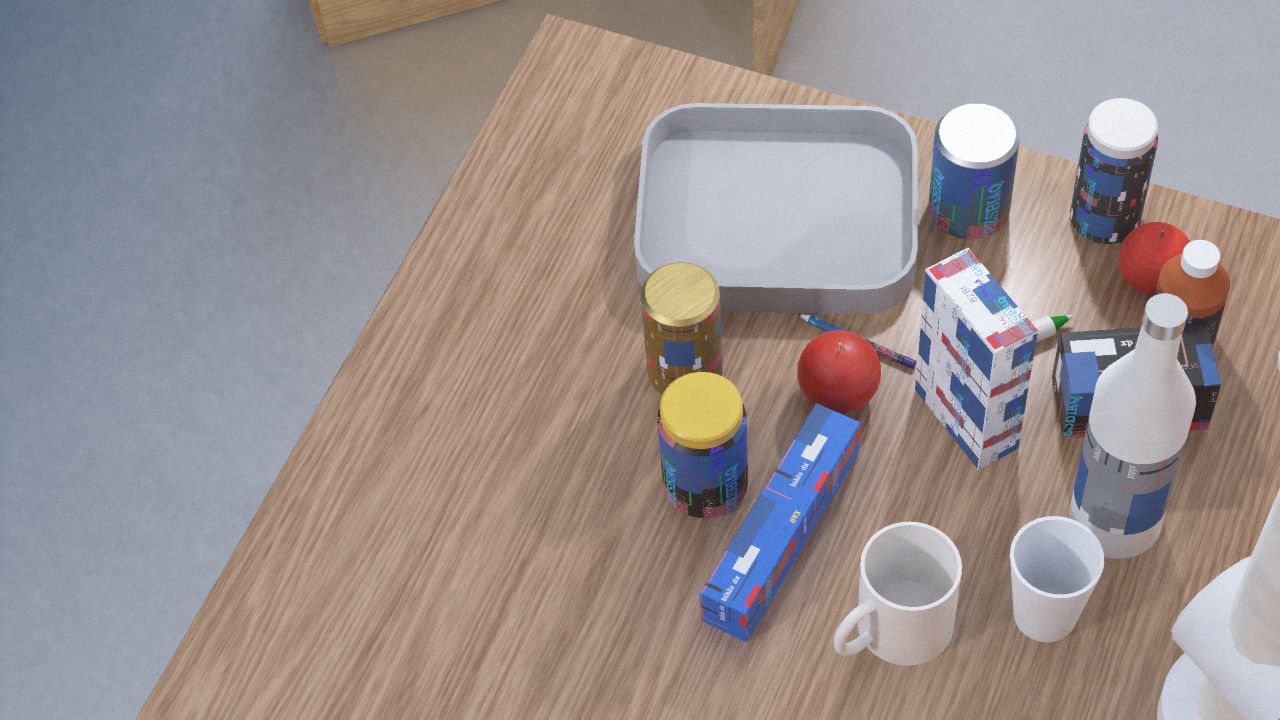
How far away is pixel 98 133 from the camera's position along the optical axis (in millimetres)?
3222

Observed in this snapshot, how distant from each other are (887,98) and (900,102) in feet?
0.065

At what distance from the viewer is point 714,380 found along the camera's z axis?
180.5cm

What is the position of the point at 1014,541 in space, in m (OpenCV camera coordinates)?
(0.292, 0.141, 1.741)

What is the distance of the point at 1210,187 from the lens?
3061 mm

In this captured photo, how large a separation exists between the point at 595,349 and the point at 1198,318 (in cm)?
52.0

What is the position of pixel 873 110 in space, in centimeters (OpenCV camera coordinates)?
(21.6, -23.1, 206.7)

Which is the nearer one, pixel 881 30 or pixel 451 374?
pixel 451 374

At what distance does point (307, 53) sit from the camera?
3.287 meters

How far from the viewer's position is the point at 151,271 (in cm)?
307.8

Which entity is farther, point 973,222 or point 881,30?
point 881,30

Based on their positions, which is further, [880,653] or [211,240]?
[211,240]

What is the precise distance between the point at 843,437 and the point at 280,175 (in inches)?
59.25

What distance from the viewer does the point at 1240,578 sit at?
5.307ft

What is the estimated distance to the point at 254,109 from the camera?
323.2cm

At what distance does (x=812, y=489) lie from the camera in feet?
6.007

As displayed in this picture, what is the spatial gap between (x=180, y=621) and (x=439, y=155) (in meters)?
0.784
